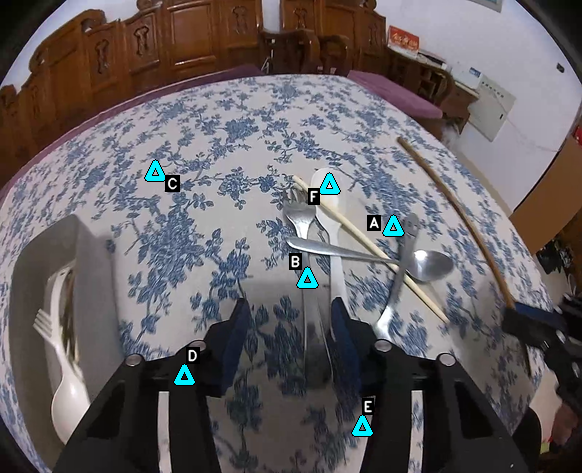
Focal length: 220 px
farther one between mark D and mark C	Mark C.
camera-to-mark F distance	8.0 inches.
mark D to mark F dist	7.5 inches.
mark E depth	4.4 inches.
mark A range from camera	8.1 inches.
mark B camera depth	6.7 inches.
